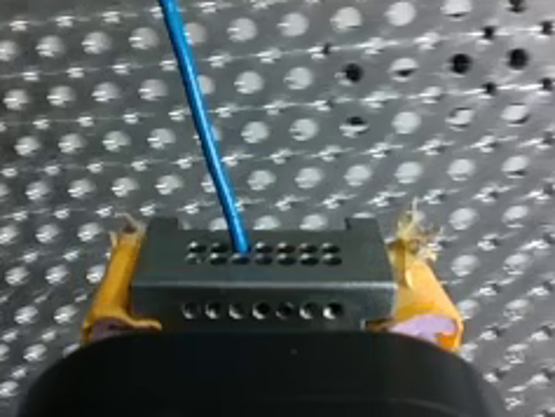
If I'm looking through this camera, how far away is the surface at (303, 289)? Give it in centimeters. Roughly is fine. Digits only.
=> 11
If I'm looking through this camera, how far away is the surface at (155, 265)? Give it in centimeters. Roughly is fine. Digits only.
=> 12
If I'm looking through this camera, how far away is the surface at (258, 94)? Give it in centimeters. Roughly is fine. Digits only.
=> 28
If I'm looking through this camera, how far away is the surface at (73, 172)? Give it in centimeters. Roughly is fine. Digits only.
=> 30
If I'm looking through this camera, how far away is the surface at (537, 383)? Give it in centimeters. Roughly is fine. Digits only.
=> 30
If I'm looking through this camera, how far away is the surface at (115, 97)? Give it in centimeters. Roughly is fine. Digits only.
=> 29
